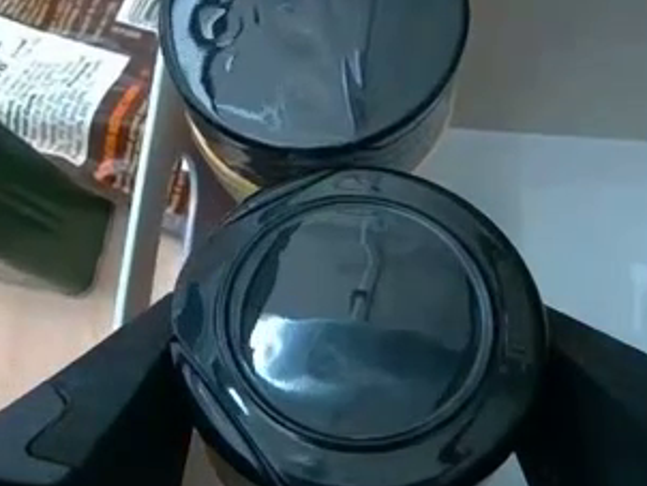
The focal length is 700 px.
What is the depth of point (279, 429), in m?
0.074
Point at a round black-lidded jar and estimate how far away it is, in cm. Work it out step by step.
Location: (313, 22)
Opposite edges: (164, 53), (468, 3)
Size in pixels = sqrt((468 - 164)^2 + (53 - 3)^2) = 308 px
Real size ≈ 4.2 cm
Depth = focal length * real size / size in pixels = 700 * 4.2 / 308 = 9.5 cm
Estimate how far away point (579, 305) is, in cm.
19.1
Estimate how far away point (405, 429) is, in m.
0.073
